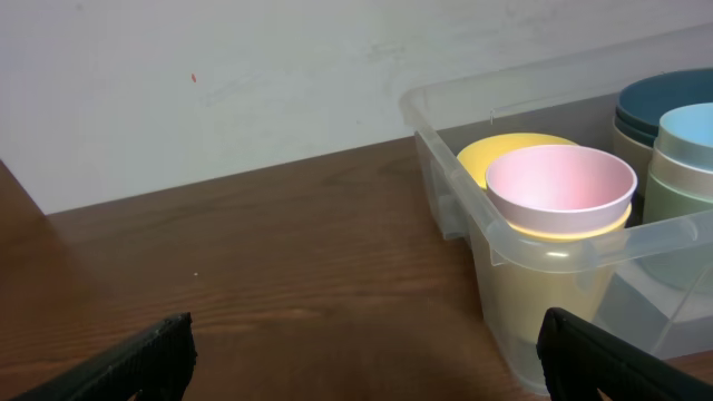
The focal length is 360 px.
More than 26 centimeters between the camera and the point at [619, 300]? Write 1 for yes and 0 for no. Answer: 0
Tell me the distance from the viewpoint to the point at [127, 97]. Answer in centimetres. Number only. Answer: 55.4
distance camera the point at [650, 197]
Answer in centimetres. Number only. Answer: 25.2
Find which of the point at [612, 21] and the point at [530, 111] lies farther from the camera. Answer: point at [612, 21]
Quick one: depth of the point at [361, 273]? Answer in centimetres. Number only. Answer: 36.1
